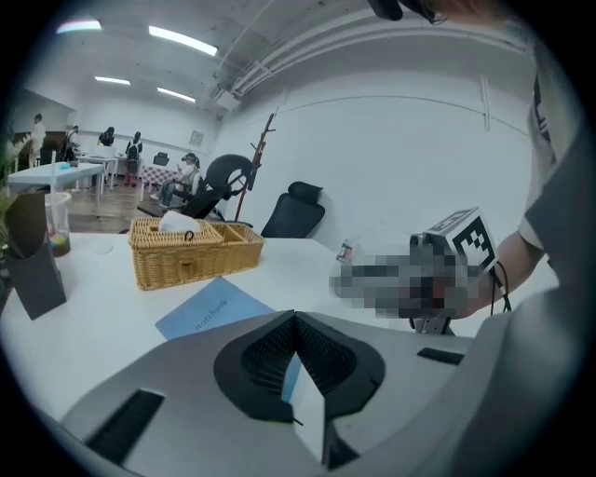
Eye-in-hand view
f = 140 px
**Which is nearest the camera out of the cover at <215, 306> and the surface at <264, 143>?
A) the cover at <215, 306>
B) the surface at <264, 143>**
A

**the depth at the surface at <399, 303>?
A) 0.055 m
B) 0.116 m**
B

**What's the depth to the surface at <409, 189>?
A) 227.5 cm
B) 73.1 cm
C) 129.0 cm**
B

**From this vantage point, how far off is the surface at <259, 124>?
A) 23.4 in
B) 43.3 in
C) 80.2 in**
C

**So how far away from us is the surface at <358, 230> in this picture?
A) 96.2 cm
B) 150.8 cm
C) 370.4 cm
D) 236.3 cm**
A

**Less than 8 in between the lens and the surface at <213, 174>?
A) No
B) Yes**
A

